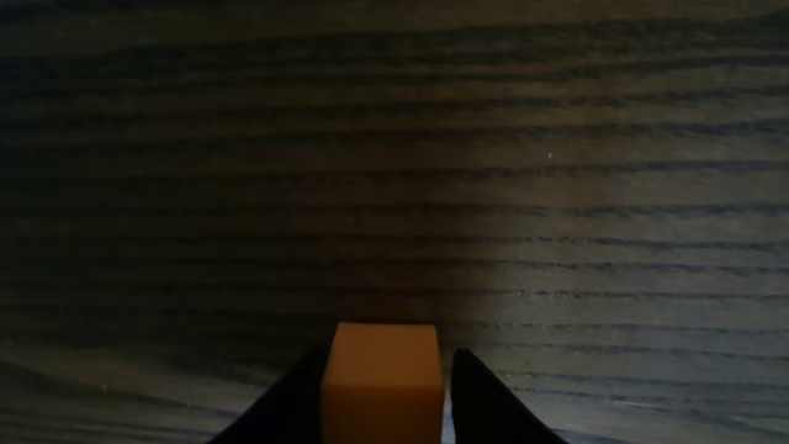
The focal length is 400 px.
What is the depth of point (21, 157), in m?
0.10
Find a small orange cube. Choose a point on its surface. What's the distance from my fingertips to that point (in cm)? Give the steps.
Where the fingertips would meet: pixel (386, 371), depth ≈ 9.6 cm
Small orange cube: pixel (382, 386), depth ≈ 8.0 cm
Ahead = object depth − fingertip depth = 8.0 − 9.6 = -1.6 cm
Right of the fingertips ≈ -0.1 cm
Down from the fingertips ≈ -0.3 cm
Distance = √(ahead² + right² + down²) = √((-1.6)² + (-0.1)² + (-0.3)²) = 1.6 cm
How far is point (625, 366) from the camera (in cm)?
10.5
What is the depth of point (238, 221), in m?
0.10
